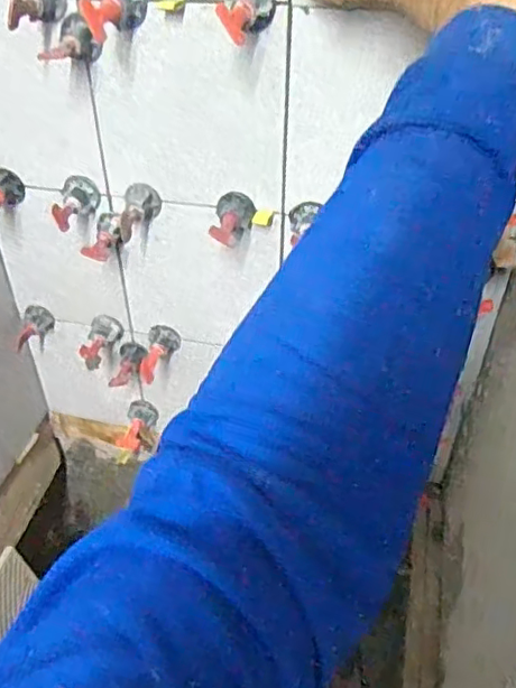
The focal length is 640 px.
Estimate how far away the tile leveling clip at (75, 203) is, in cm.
53.3
